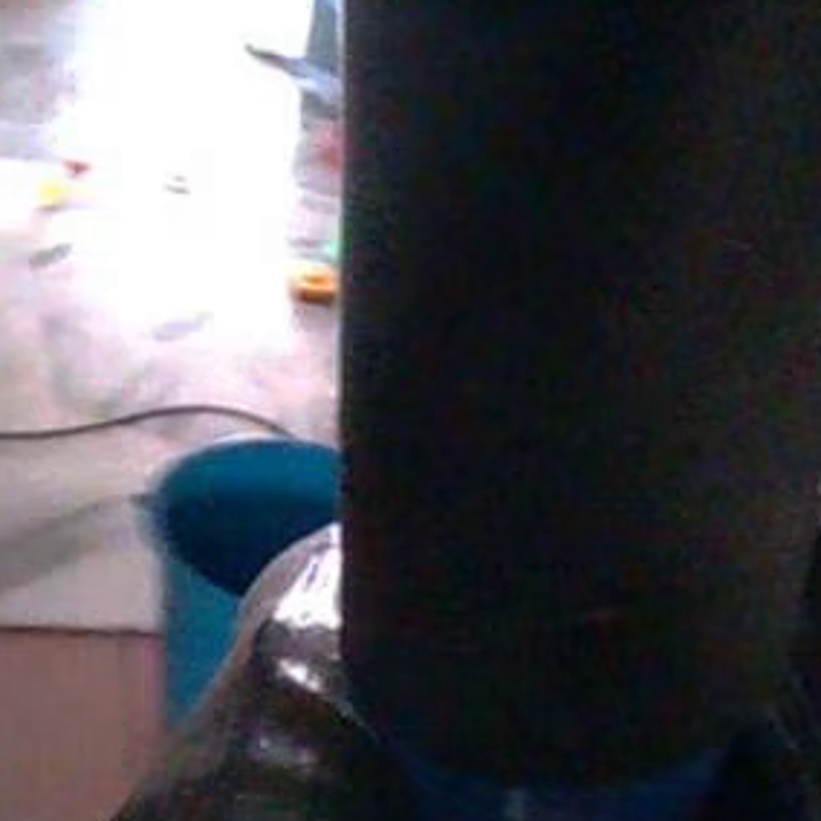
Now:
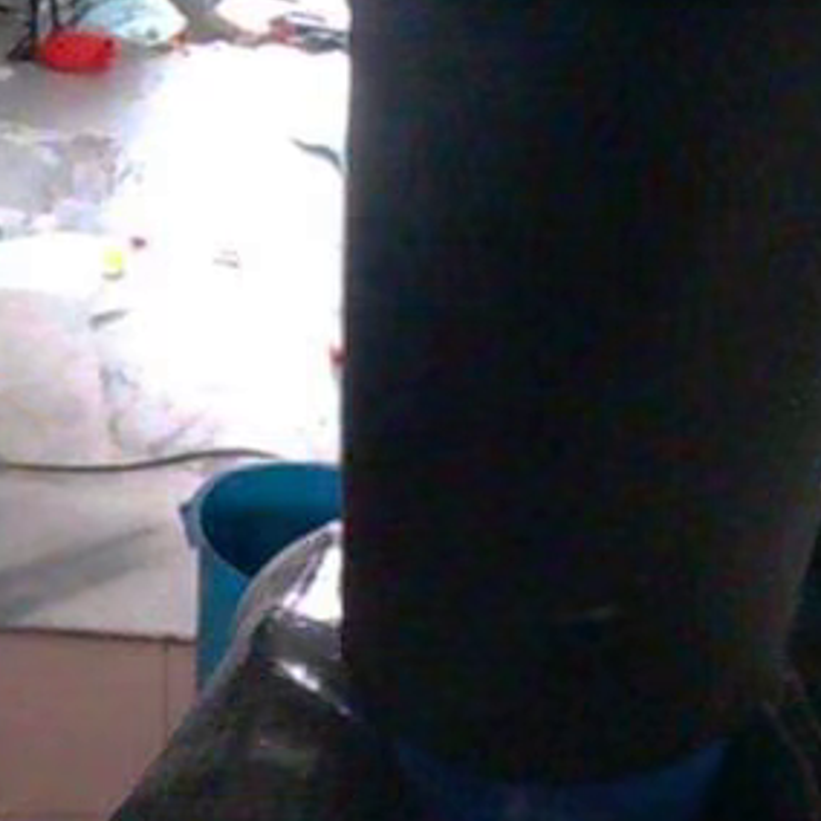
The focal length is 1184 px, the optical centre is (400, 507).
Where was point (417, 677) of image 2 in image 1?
on the gripper
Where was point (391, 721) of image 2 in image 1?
on the gripper
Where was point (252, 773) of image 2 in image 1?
on the gripper
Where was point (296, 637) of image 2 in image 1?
on the gripper
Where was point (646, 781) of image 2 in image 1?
on the gripper
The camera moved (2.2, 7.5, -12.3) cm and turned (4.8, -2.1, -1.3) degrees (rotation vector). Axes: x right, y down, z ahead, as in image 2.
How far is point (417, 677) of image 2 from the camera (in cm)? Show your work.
Match in image 1: it moves with the camera, so can't triangulate
Depth by eye ≈ 6.4 cm
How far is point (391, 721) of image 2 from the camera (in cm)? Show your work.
Match in image 1: it moves with the camera, so can't triangulate
Depth by eye ≈ 6.7 cm
